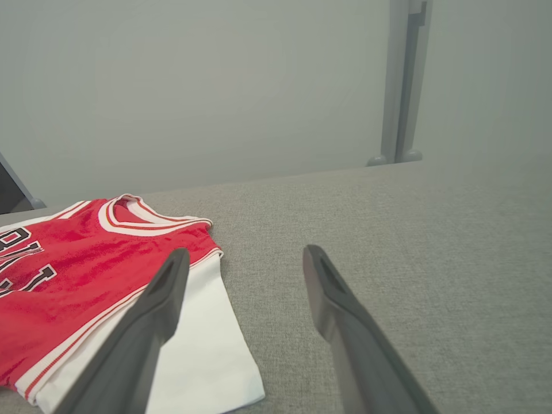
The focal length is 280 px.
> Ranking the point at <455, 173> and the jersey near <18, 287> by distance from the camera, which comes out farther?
the point at <455, 173>
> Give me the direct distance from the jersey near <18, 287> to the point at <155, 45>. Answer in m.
0.458 m
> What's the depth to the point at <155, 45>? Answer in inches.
19.4 in
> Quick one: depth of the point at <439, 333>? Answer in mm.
175 mm
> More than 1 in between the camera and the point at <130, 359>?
yes
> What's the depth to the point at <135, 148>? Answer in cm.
61.1 cm
